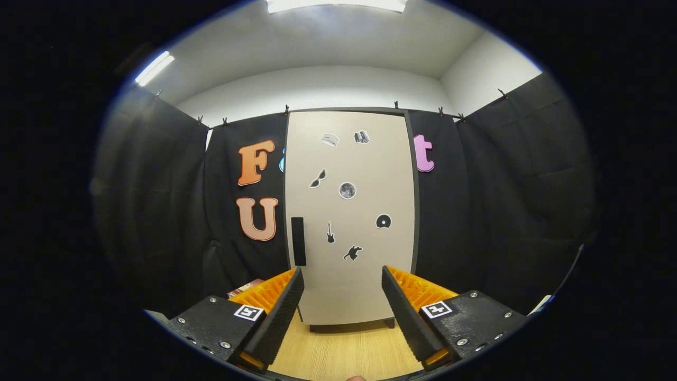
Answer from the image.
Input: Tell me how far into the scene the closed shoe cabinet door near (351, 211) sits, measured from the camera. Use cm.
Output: 43.5cm
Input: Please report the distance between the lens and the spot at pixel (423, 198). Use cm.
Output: 94.5cm
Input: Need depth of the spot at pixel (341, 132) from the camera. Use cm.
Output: 44.3cm
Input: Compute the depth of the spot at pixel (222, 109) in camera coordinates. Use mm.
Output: 1150mm
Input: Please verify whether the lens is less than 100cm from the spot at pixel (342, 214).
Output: yes
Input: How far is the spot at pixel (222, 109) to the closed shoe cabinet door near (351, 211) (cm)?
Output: 170.9cm
